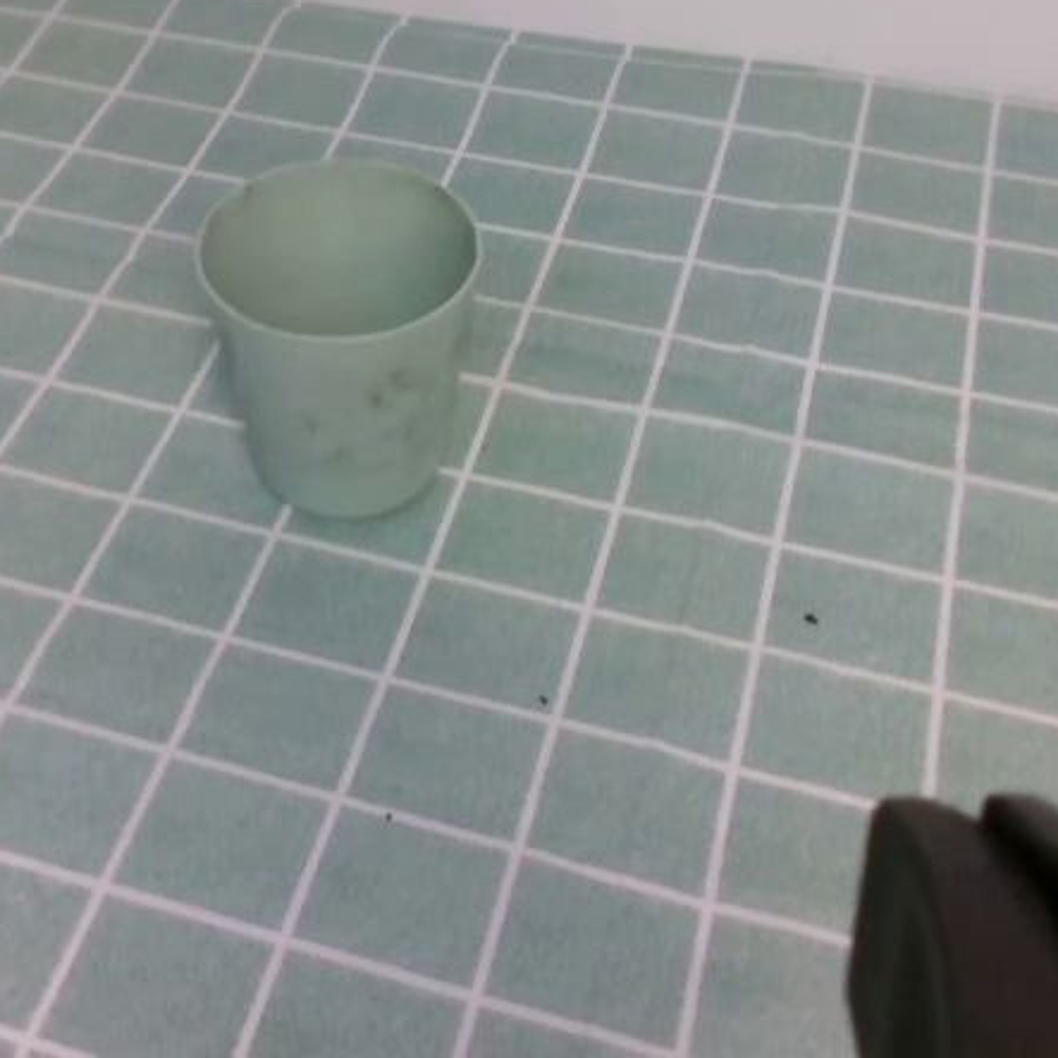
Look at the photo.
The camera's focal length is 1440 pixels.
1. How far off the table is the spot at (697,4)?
0.024 m
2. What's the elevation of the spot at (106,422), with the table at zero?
0.000 m
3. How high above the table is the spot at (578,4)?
0.017 m
